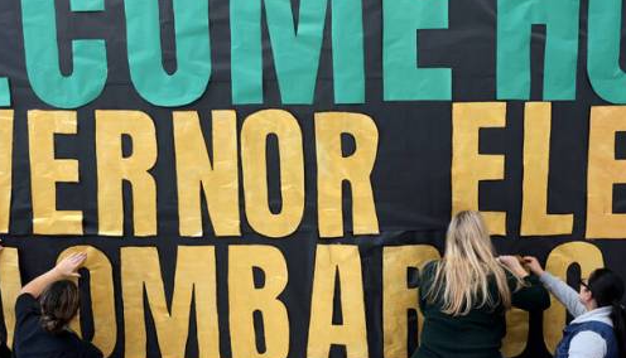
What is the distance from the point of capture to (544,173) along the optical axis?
3914 mm

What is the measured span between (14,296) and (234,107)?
158 centimetres

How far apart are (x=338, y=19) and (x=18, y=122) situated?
1.76 metres

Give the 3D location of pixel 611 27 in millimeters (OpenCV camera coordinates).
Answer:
(1517, -777, 3808)

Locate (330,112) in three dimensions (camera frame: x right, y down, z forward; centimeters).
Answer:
(9, -35, 383)

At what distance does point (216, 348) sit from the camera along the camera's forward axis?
4.03 m

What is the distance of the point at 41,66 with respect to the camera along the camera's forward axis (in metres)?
3.75

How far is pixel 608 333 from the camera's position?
334 centimetres

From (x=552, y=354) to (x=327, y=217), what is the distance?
4.80 feet

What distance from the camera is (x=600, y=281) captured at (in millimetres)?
3404

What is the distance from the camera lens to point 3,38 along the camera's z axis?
374cm

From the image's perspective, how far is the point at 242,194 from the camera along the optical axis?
3881 mm

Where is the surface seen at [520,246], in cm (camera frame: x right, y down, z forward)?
(110, 36, 399)

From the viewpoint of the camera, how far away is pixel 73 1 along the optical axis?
12.1 ft

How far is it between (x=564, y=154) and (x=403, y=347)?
1.34 metres

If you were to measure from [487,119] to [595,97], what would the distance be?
568 millimetres

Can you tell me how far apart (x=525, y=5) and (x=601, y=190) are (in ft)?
3.46

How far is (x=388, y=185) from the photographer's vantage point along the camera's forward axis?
154 inches
